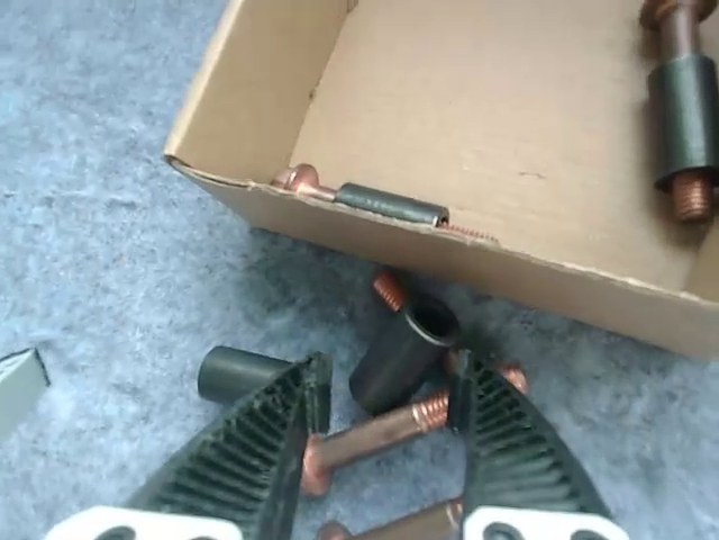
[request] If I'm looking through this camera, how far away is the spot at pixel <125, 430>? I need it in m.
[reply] approx. 0.176 metres
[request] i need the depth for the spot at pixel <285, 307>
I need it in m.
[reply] approx. 0.173 metres
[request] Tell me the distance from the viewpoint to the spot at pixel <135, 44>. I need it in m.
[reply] approx. 0.230 metres
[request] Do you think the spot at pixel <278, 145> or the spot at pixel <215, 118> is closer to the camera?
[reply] the spot at pixel <215, 118>
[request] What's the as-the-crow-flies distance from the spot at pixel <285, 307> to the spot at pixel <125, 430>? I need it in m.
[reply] approx. 0.070 metres
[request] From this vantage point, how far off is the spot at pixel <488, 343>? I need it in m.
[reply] approx. 0.151 metres
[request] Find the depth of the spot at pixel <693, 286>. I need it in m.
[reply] approx. 0.135 metres
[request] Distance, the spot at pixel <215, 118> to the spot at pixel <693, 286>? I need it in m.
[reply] approx. 0.140 metres
